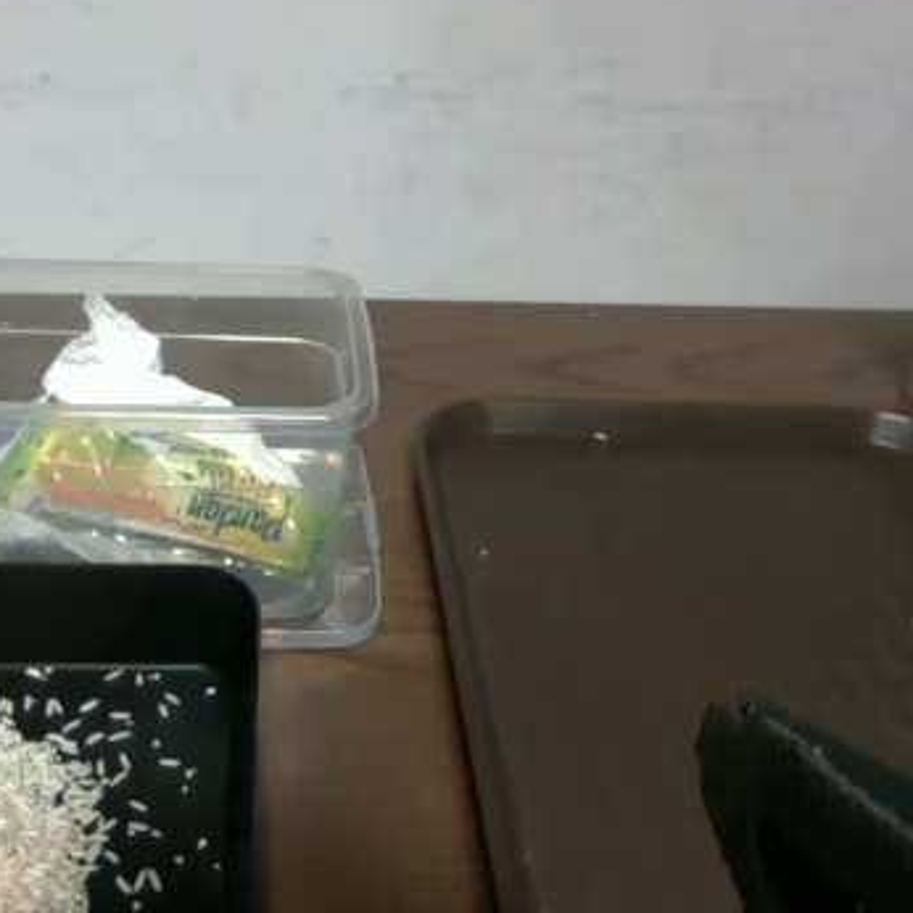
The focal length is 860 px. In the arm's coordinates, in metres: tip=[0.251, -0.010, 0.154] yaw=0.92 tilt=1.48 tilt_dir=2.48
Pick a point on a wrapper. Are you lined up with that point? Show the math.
Wrapper: pixel (172, 481)
Going straight down, the gripper lands: below the image
Error right in the image ≈ -0.060 m
Error up in the image ≈ 0.240 m
Image right, in the arm's axes = (cos(yaw), sin(yaw)) = (cos(0.92), sin(0.92)) = (0.606, 0.796)
Image up, in the arm's axes = (-sin(yaw), cos(yaw)) = (-0.796, 0.606)
Move = error right * image right + error up * image up = -0.060 * (0.606, 0.796) + 0.240 * (-0.796, 0.606) = (-0.227, 0.098) m
Target = tip + move = (0.251, -0.010) + (-0.227, 0.098) = (0.024, 0.088) m
Length of the move = sqrt((-0.227)^2 + 0.098^2) = 0.247 m
Lined up (within 0.02 m)? 0.247 >= 0.02, so no
